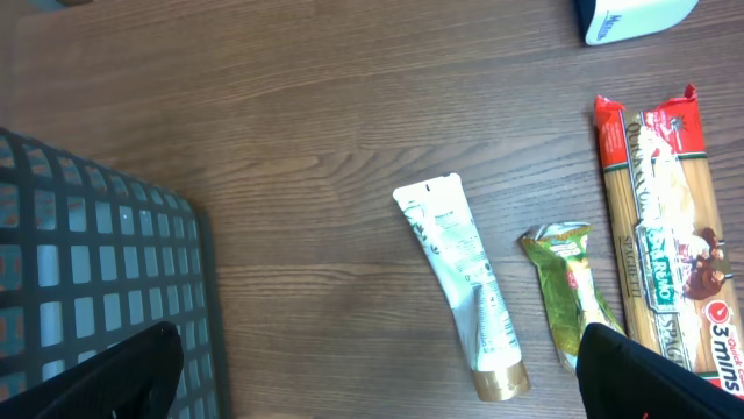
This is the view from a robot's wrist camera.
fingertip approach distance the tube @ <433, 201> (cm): 26.7
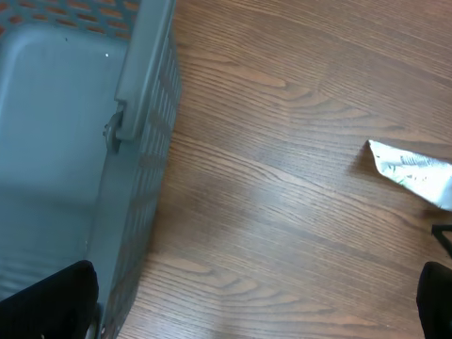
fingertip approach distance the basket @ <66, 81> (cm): 34.4
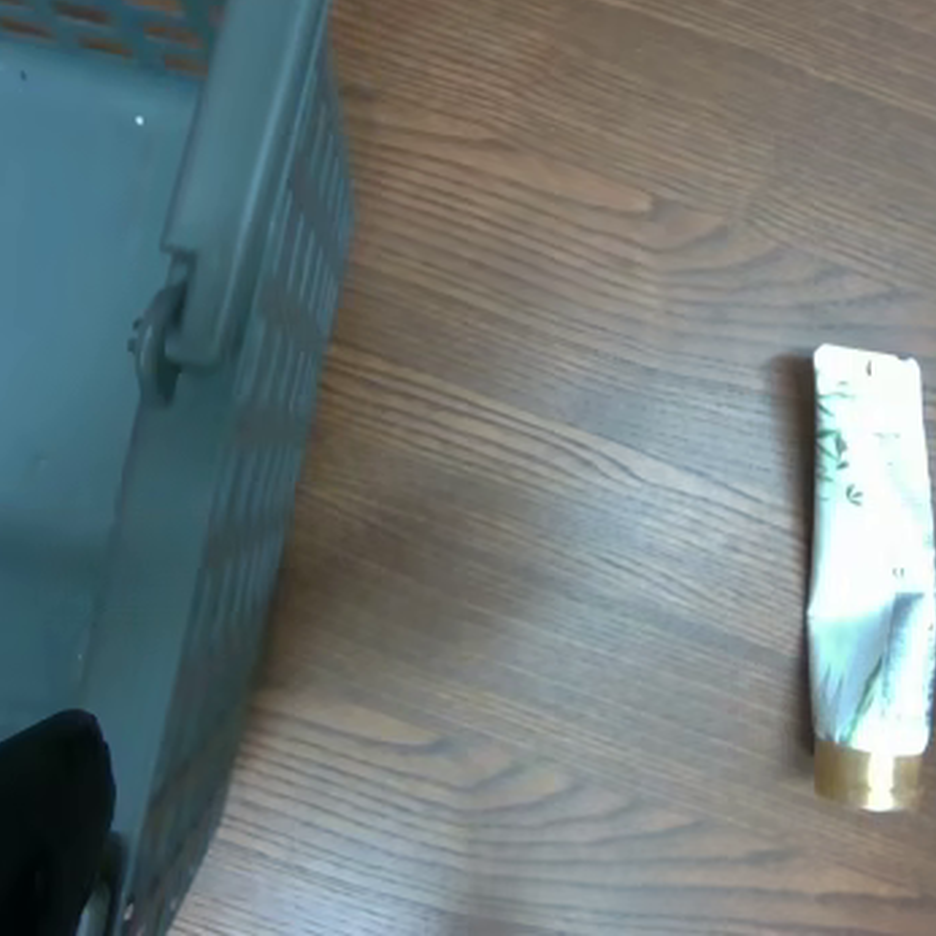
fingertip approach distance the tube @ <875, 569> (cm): 26.7
